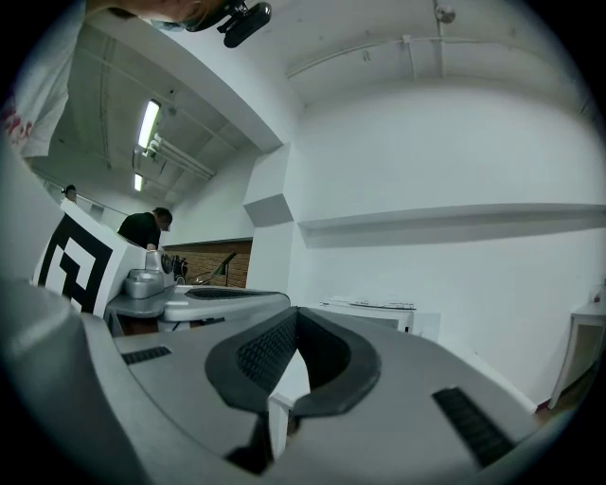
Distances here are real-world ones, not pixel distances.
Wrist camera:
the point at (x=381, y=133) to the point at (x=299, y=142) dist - 2.5 ft
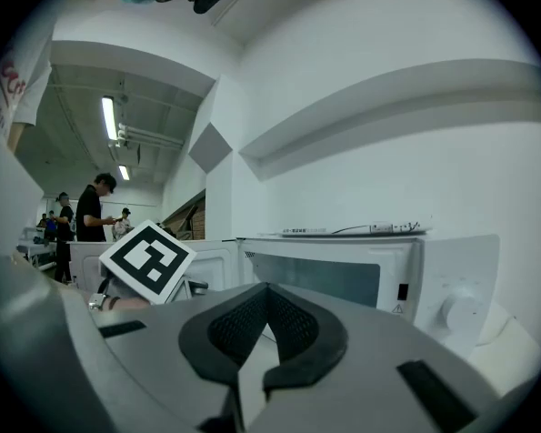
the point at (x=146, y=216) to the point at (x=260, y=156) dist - 20.1 ft
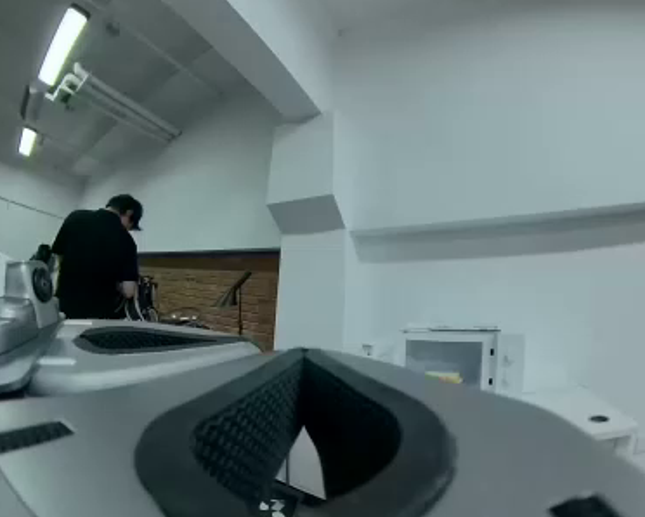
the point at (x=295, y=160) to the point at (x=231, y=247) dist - 2.6 ft
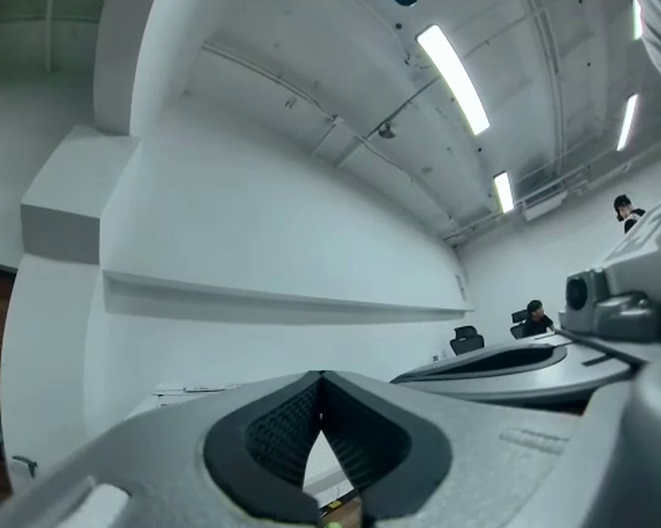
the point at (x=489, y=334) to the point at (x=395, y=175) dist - 11.6 ft
